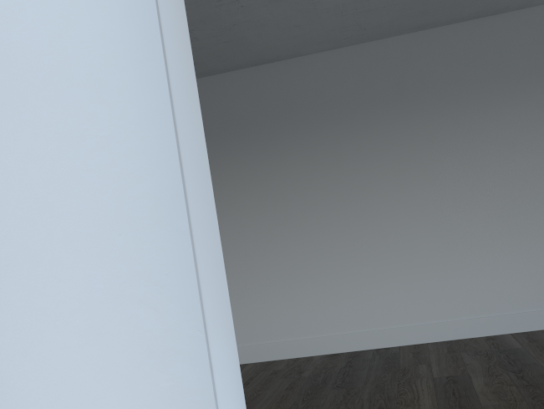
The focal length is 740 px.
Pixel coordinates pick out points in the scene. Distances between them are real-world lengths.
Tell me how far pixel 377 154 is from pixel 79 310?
5663 millimetres

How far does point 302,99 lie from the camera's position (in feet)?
26.7

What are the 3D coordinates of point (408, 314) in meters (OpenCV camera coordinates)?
(1.41, 1.14, 7.88)

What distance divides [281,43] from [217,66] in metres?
0.86

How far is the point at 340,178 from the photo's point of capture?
8.04 metres

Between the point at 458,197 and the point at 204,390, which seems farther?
the point at 458,197

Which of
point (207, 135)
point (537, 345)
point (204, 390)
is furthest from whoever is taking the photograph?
point (207, 135)

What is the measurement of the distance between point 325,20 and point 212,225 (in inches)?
190

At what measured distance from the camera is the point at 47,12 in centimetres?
275

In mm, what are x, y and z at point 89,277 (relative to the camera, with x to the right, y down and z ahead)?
(-669, 268, 2688)

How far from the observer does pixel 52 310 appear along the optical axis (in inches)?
107

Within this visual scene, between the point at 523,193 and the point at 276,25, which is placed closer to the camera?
the point at 276,25

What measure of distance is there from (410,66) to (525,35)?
1161 mm

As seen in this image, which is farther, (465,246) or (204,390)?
(465,246)

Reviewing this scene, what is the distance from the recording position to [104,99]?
270 centimetres

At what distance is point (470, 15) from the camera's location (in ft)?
25.1

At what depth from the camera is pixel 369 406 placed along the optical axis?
5403mm

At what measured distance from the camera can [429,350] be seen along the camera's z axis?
739 centimetres

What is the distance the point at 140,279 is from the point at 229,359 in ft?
1.48

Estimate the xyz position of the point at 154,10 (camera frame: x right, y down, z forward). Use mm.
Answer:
(-431, -710, 2671)

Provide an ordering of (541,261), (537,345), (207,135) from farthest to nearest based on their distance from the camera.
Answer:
(207,135) > (541,261) > (537,345)

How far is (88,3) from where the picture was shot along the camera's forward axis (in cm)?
272

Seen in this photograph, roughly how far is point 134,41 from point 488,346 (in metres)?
5.46
